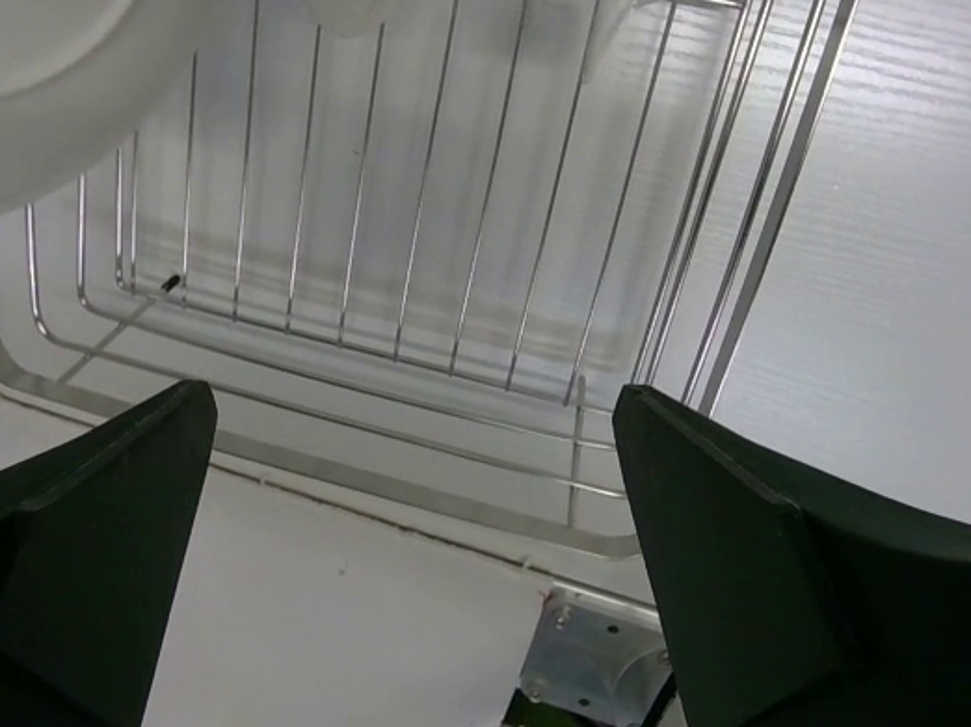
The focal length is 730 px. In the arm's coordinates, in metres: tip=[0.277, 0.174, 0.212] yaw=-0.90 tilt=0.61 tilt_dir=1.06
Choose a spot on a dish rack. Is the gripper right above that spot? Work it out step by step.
Dish rack: at (417, 237)
Spot straight below the gripper: (526, 204)
Error right in the picture ≈ -0.054 m
Error up in the picture ≈ -0.018 m
Picture right, in the arm's axes = (cos(yaw), sin(yaw)) = (cos(-0.90), sin(-0.90)) = (0.622, -0.783)
Picture up, in the arm's axes = (-sin(yaw), cos(yaw)) = (0.783, 0.622)
Move = error right × picture right + error up × picture up = -0.054 × (0.622, -0.783) + (-0.018) × (0.783, 0.622) = (-0.048, 0.031) m
Target = tip + move = (0.277, 0.174) + (-0.048, 0.031) = (0.229, 0.205) m
Length of the move = √((-0.048)² + 0.031²) = 0.057 m
Lined up (within 0.02 m)? 0.057 ≥ 0.02, so no
